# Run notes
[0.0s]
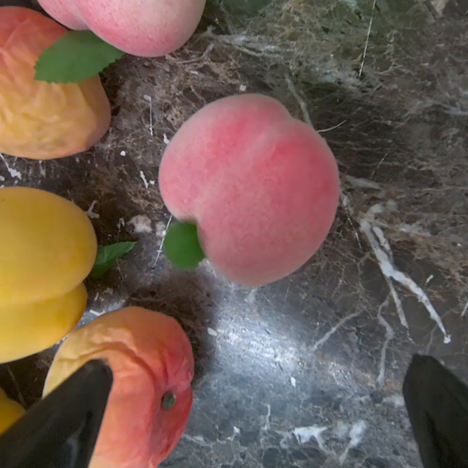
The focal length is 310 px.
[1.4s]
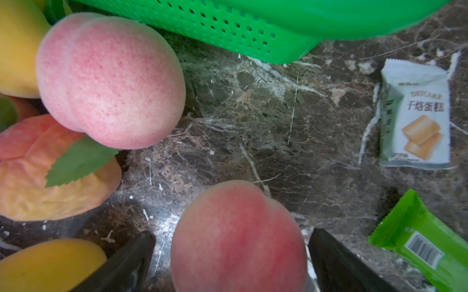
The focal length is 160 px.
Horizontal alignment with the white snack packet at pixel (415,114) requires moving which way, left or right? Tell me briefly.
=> Right, as far as I can tell.
